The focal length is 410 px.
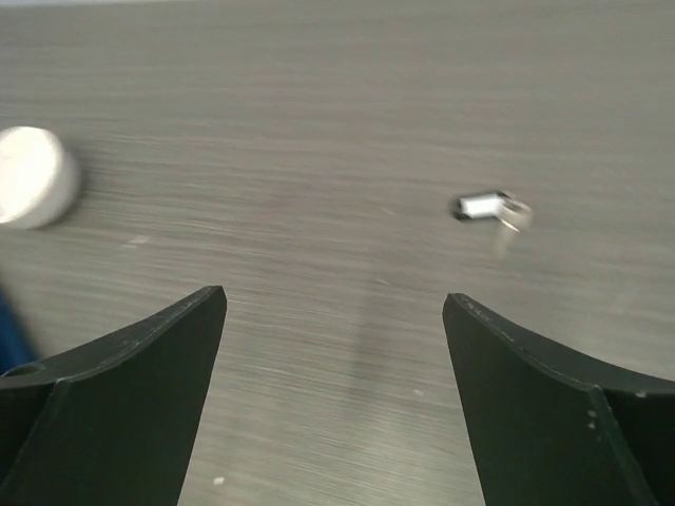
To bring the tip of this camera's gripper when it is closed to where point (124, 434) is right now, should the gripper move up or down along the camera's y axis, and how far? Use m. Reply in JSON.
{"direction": "down", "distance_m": 0.019}

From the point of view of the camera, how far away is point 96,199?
447 mm

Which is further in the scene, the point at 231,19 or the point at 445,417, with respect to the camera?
the point at 231,19

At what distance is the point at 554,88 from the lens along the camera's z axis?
1.197 feet

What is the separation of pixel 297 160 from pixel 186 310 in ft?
0.991

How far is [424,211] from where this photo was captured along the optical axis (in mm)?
357

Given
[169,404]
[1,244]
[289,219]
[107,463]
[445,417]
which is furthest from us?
[1,244]

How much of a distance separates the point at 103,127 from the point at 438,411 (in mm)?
473

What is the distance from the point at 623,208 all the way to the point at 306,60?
33.2 cm

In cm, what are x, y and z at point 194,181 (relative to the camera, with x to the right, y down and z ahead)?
(-14.8, -7.3, 42.3)

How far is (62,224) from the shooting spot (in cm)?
44.7

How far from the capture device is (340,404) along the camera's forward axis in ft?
1.056

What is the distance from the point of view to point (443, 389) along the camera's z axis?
1.012 ft

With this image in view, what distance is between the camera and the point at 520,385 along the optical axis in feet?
0.291

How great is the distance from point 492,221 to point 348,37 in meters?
0.254

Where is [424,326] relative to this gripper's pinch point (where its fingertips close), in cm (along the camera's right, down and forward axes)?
(7.0, 4.0, 17.7)

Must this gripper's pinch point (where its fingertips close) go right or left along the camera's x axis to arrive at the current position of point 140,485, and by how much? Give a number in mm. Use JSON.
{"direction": "left", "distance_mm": 41}

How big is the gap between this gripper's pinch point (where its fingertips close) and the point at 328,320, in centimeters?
20.0

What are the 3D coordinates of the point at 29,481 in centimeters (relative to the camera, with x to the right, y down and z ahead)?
(-4.7, 3.5, 6.2)

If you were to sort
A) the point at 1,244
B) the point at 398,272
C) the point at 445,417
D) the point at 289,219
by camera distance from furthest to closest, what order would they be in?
the point at 1,244 > the point at 289,219 > the point at 398,272 > the point at 445,417

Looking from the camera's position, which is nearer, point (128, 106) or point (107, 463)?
point (107, 463)

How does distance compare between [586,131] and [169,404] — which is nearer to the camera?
[169,404]

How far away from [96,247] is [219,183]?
0.147 metres

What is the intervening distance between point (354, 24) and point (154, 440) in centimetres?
45.3

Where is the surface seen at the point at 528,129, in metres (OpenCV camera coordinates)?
(0.166, -0.108, 0.358)

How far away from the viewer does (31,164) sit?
447mm

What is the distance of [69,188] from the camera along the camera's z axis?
0.426 metres
